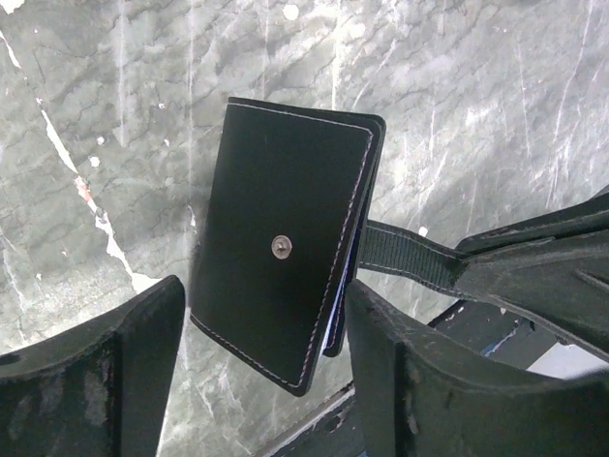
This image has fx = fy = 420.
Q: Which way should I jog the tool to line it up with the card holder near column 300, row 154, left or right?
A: The answer is right.
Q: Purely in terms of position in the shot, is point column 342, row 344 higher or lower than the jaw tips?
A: In the shot, point column 342, row 344 appears lower than the jaw tips.
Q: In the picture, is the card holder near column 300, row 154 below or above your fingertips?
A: The card holder near column 300, row 154 appears above the fingertips in the picture.
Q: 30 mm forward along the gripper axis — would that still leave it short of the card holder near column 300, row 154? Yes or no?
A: Yes
